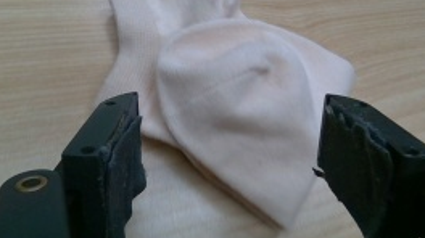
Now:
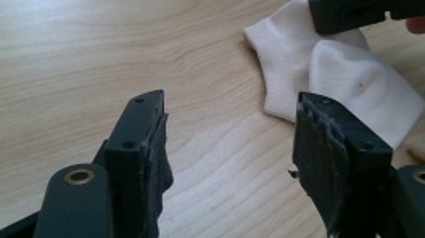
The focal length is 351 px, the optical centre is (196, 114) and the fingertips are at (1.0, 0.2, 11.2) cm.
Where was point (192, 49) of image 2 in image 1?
[324, 19]
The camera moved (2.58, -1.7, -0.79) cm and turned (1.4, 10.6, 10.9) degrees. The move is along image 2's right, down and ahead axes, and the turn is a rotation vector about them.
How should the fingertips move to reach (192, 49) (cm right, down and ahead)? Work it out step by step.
In image 1: (324, 19)
Lens distortion: small
With the camera's turn undone = (324, 19) rotated by (-1.4, -10.6, -10.9) degrees = (236, 17)
Disparity in x = 236 − 192 = 44 px
Pixels from centre = 236 − 196 = 40 px
Depth = (focal length × move right − pixels from centre × move ahead) ÷ disparity = (351 × 2.58 − 40 × (-0.79)) ÷ 44 = (905.58 − (-31.6)) ÷ 44 = 937.18 ÷ 44 = 21.3 cm
Right of the camera = (x − centre x) × depth ÷ focal length = (192 − 196) × 21.3 ÷ 351 = -0.2 cm
Down from the camera = (y − centre y) × depth ÷ focal length = (49 − 114) × 21.3 ÷ 351 = -3.9 cm
From the fingertips = (right, down, depth) − fingertips = (-0.2, -3.9, 21.3) − (1.0, 0.2, 11.2) = (-1.2, -4.1, 10.1) cm
Between the fingers? no
